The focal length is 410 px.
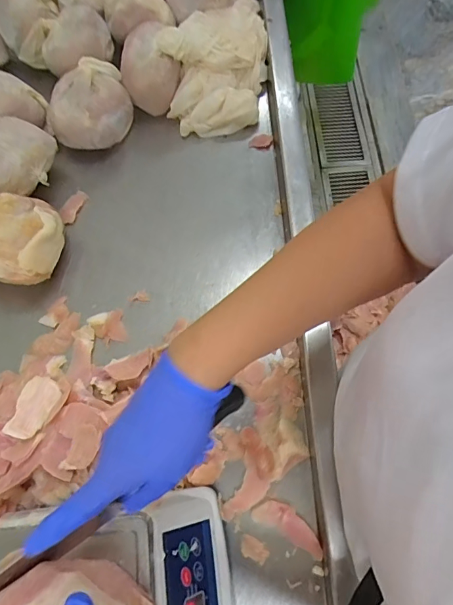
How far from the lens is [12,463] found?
515 millimetres

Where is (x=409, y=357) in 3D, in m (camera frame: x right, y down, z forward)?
(0.111, 0.033, 0.252)

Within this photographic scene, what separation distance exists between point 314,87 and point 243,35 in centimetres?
124.4

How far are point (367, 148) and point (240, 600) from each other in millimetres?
1697

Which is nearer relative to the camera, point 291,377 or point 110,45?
point 291,377

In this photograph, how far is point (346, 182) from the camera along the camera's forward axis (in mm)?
1673

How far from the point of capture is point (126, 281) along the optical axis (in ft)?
2.088

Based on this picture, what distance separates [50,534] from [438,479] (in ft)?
0.846

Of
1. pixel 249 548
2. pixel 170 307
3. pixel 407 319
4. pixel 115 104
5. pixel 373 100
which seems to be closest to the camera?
pixel 407 319

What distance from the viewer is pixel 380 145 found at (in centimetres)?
176.9

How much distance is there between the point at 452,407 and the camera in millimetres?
217

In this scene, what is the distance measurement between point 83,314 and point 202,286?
0.182 m

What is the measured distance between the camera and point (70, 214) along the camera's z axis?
2.240 feet

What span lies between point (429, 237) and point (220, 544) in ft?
1.282

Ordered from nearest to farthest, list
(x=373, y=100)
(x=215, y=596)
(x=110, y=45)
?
(x=215, y=596) → (x=110, y=45) → (x=373, y=100)

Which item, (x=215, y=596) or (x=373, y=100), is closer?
(x=215, y=596)

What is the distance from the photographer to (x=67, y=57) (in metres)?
0.707

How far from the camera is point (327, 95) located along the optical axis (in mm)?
1813

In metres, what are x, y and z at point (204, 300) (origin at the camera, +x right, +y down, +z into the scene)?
(-0.032, -0.002, 0.598)

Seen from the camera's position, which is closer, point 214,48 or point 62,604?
point 62,604

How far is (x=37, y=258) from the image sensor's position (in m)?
0.584

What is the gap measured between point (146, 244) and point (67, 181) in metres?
0.191

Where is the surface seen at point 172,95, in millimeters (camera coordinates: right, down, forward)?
(-91, -352, 705)
